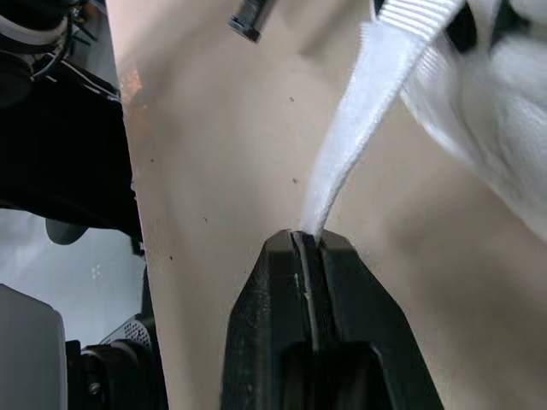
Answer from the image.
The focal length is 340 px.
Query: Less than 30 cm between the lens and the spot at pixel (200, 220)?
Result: Yes
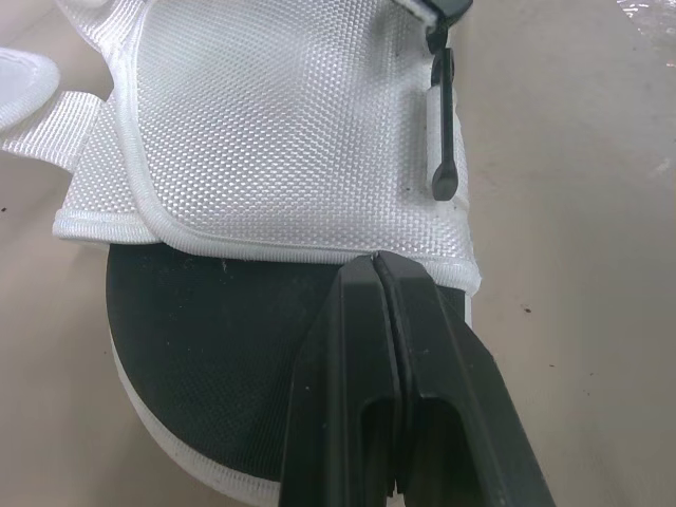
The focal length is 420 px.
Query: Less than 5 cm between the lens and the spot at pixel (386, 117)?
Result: No
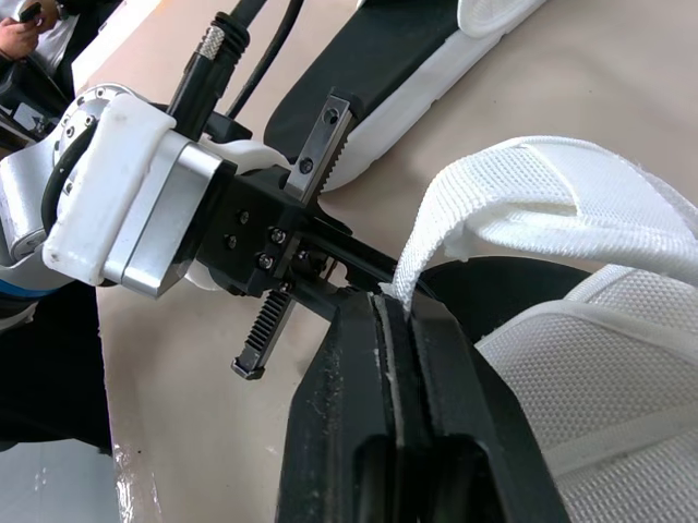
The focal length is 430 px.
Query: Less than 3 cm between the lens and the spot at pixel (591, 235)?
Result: No
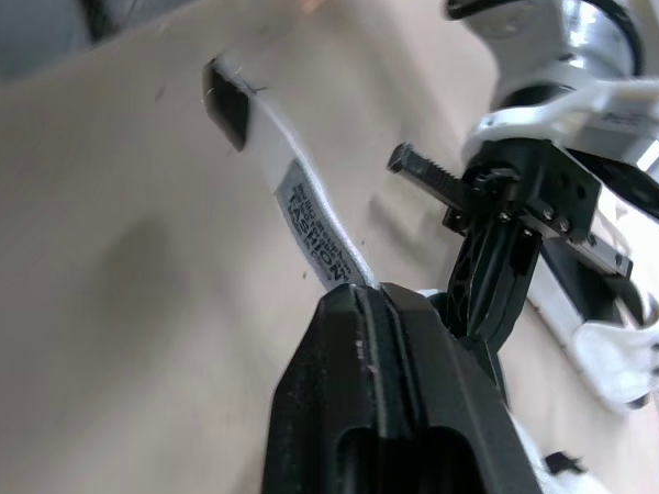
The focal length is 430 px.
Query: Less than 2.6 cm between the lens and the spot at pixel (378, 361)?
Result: No
